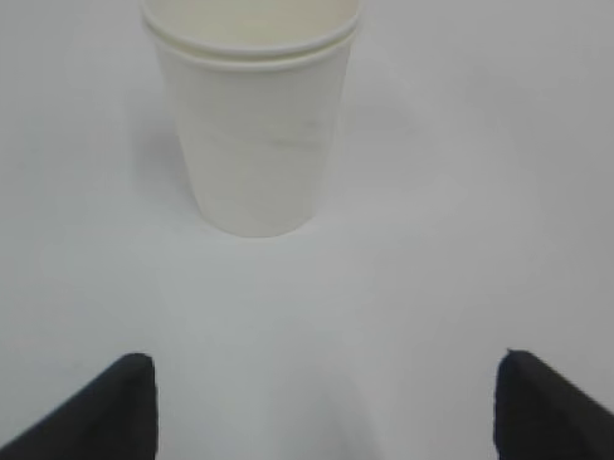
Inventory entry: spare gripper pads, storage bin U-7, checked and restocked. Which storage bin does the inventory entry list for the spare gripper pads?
The spare gripper pads are listed in storage bin U-7.
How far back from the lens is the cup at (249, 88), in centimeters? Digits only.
19.5
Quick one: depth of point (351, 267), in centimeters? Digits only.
24.1
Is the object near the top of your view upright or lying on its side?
Upright
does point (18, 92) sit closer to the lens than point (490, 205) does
no
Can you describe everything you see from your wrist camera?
A plain white paper cup with a rolled rim is on a smooth, pale surface, near the top of the view and partly cut off by its edge. Two dark, blurry shapes, probably the gripper's fingertips, show at the lower left and lower right corners. Nothing is between them.
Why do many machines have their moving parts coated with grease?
Grease reduces friction and wear between parts that rub against each other.
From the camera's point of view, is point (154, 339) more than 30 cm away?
no
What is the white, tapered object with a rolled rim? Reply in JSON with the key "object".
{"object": "paper cup"}
